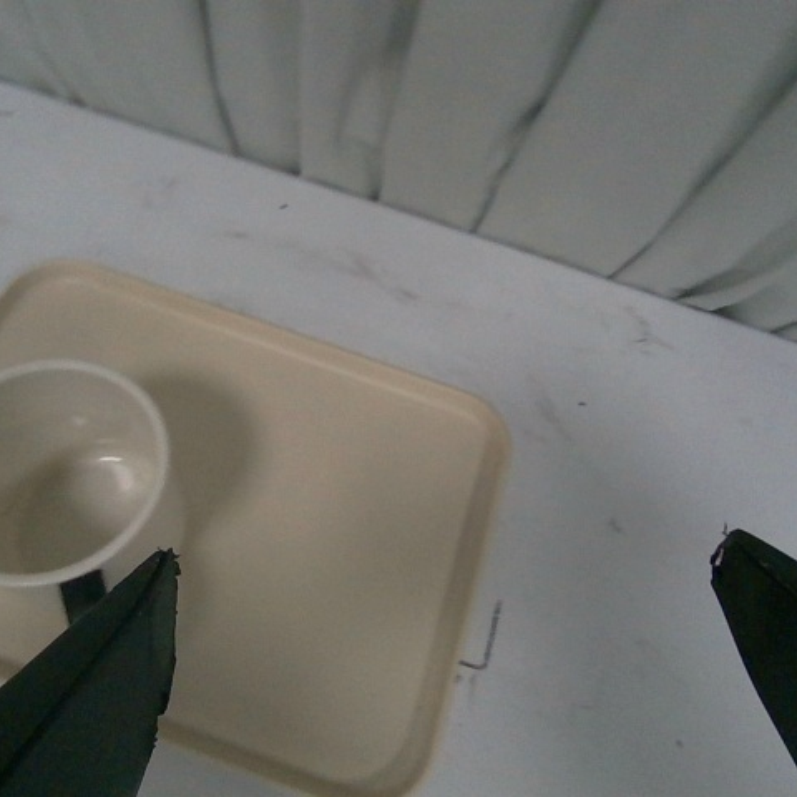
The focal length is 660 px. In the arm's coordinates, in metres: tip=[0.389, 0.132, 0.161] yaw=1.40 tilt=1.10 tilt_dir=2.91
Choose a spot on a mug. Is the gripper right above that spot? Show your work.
Mug: pixel (39, 474)
Going straight down, the gripper lands at: (317, 738)
Error right in the image ≈ -0.146 m
Error up in the image ≈ 0.113 m
Image right, in the arm's axes = (cos(yaw), sin(yaw)) = (cos(1.40), sin(1.40)) = (0.170, 0.985)
Image up, in the arm's axes = (-sin(yaw), cos(yaw)) = (-0.985, 0.170)
Move = error right × image right + error up × image up = -0.146 × (0.170, 0.985) + 0.113 × (-0.985, 0.170) = (-0.136, -0.125) m
Goal = tip + move = (0.389, 0.132) + (-0.136, -0.125) = (0.253, 0.007) m
Distance to move = √((-0.136)² + (-0.125)²) = 0.185 m
Lined up (within 0.02 m)? 0.185 ≥ 0.02, so no
